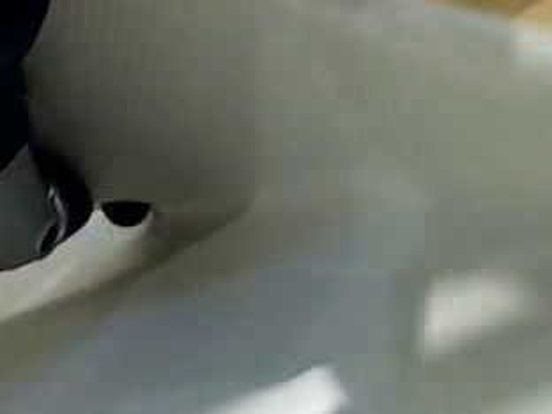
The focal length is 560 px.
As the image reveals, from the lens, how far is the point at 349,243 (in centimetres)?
12.1

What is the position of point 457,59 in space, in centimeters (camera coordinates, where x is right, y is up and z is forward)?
(3.2, 2.7, 10.5)

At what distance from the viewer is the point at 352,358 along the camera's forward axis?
0.109 m

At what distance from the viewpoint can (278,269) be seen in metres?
0.121

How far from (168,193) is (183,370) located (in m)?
0.036

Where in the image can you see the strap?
[340, 110]

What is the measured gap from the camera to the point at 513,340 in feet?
0.386

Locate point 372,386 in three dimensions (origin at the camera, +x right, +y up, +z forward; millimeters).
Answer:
(16, -31, 107)

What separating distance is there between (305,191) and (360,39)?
3.6cm

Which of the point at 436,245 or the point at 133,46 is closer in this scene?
the point at 133,46

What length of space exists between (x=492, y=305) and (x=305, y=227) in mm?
38

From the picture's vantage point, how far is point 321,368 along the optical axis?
0.107 m

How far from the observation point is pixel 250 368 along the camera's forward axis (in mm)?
109

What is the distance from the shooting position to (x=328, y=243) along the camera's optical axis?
12.1cm

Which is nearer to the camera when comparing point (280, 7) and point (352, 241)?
point (280, 7)

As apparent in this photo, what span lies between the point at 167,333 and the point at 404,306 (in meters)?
0.048

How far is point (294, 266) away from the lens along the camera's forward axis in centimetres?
12.1
